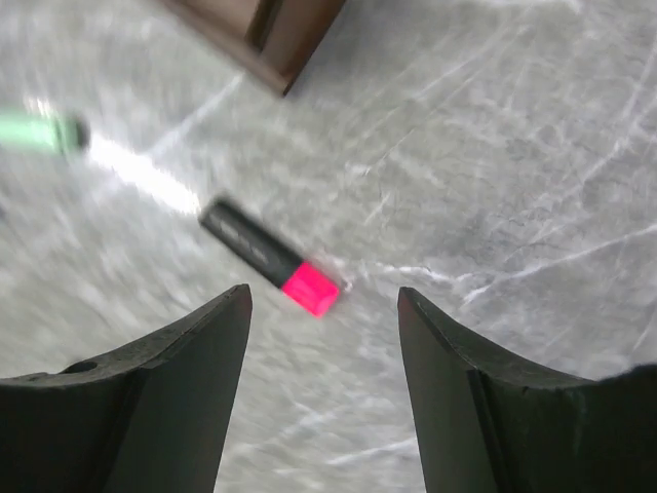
Q: Check the distance from my fingertips to the pink-and-black marker located at column 281, row 266. Report lengths in inches.
A: 5.0
